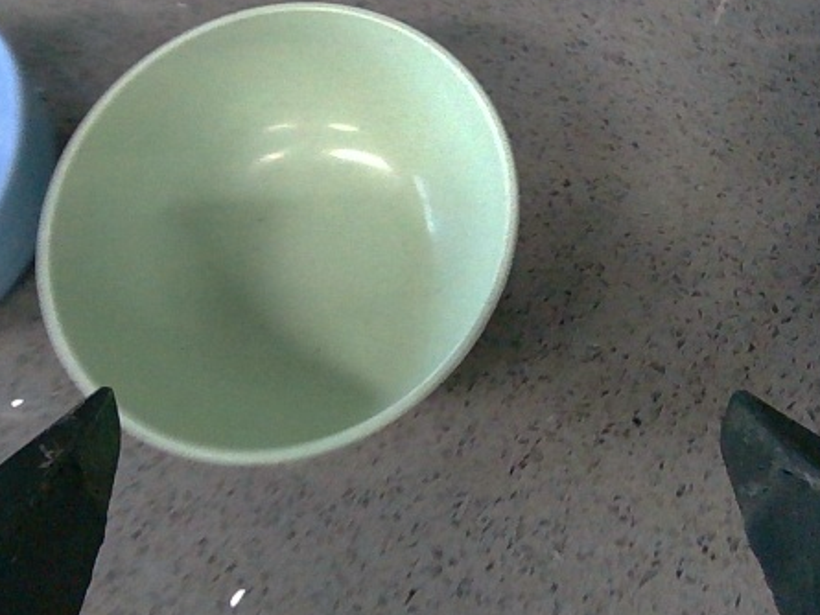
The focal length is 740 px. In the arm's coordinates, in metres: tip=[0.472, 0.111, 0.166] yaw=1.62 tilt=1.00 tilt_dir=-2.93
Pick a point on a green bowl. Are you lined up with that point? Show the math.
Green bowl: pixel (279, 221)
Going straight down, the gripper lands at: (473, 511)
Offset right in the image ≈ -0.060 m
Offset up in the image ≈ 0.096 m
Image right, in the arm's axes = (cos(yaw), sin(yaw)) = (cos(1.62), sin(1.62)) = (-0.049, 0.999)
Image up, in the arm's axes = (-sin(yaw), cos(yaw)) = (-0.999, -0.049)
Move = offset right × image right + offset up × image up = -0.060 × (-0.049, 0.999) + 0.096 × (-0.999, -0.049) = (-0.093, -0.065) m
New position = tip + move = (0.472, 0.111) + (-0.093, -0.065) = (0.379, 0.046) m
Distance to move = √((-0.093)² + (-0.065)²) = 0.113 m
Lined up (within 0.02 m)? 0.113 ≥ 0.02, so no
